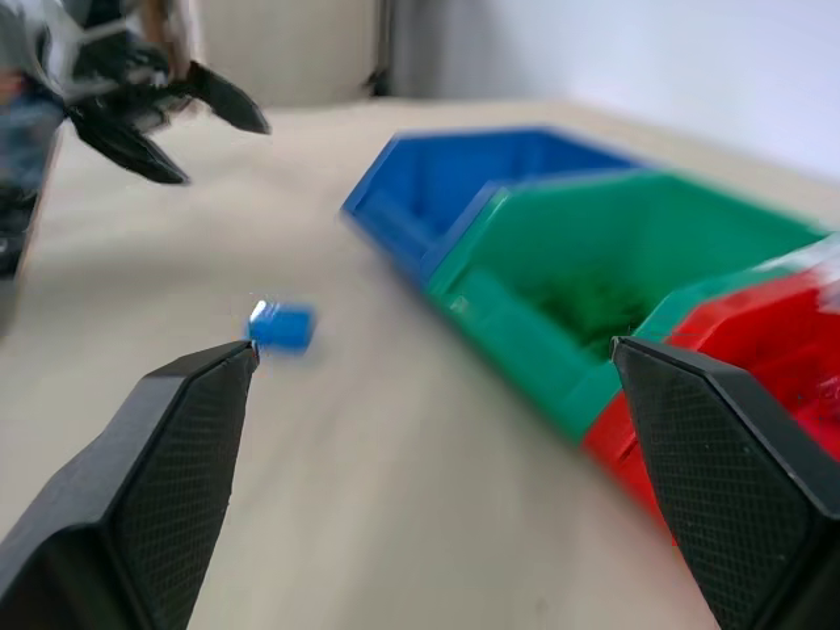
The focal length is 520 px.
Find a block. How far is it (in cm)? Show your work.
Position in the image: (282, 326)
Edges: (249, 324), (314, 330)
Size in pixels = √((314 - 249)² + (330 - 324)²) = 65 px
Actual size ≈ 3.3 cm
Distance from the camera = focal length · actual size / size in pixels = 520 · 3.3 / 65 = 26.4 cm
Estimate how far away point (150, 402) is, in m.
0.069
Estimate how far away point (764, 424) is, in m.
0.066
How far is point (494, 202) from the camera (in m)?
0.260
